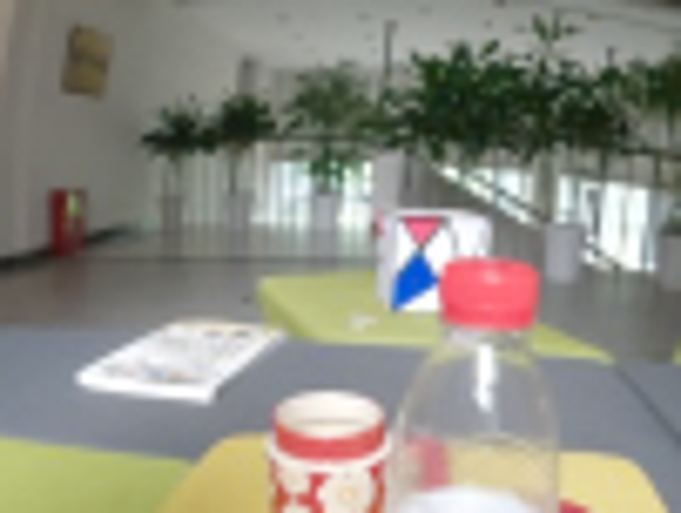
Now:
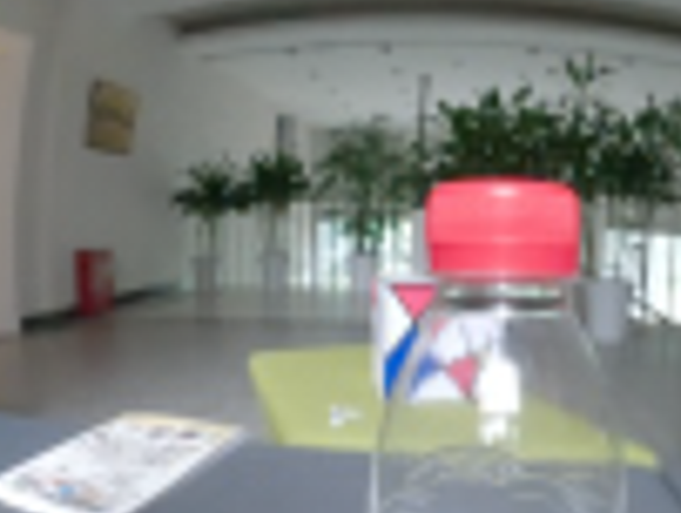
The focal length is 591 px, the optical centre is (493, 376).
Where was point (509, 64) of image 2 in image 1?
[475, 14]
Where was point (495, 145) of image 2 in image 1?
[462, 95]
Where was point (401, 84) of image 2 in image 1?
[366, 29]
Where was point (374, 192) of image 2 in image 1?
[338, 134]
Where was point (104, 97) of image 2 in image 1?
[82, 42]
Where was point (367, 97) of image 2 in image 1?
[332, 42]
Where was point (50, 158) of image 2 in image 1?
[29, 102]
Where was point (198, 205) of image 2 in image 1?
[166, 146]
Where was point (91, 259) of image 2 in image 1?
[64, 200]
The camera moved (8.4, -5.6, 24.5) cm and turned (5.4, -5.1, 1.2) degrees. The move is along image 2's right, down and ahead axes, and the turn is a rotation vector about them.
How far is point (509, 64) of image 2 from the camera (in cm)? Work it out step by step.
Match in image 1: (475, 14)
Lens distortion: too large to triangulate
Depth ≈ 622.1 cm
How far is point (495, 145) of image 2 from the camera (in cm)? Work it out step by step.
Match in image 1: (462, 95)
Lens distortion: too large to triangulate
Depth ≈ 365.2 cm
